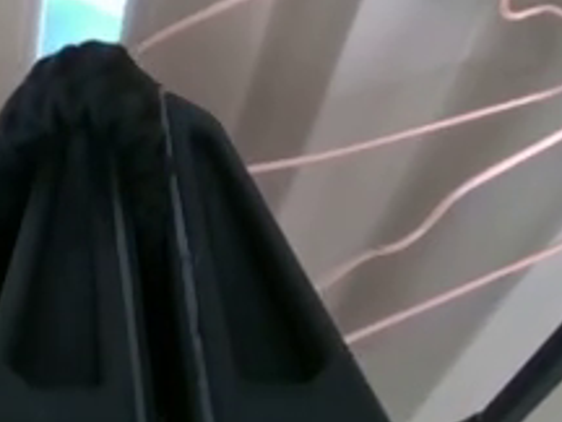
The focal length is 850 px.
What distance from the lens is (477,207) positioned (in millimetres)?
715

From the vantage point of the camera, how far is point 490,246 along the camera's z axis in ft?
2.38

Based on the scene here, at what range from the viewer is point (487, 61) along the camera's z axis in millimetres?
633

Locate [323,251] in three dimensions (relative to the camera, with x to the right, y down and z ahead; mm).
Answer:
(35, 36, 795)

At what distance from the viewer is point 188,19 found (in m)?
0.66

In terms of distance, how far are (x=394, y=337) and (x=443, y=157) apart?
21.7 cm

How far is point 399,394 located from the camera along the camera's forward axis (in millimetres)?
876

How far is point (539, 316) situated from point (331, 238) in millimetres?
174

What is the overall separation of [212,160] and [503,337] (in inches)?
27.80

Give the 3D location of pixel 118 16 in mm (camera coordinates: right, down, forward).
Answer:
(-136, -164, 698)

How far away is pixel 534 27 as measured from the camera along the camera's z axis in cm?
60.7

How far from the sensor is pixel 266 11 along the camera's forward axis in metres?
0.68

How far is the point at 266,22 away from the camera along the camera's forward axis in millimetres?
682

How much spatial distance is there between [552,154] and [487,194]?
0.214 ft

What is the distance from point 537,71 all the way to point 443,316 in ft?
0.83

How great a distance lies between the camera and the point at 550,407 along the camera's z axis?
919 millimetres

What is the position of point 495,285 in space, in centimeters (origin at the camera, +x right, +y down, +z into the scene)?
(16.6, 5.8, 74.2)
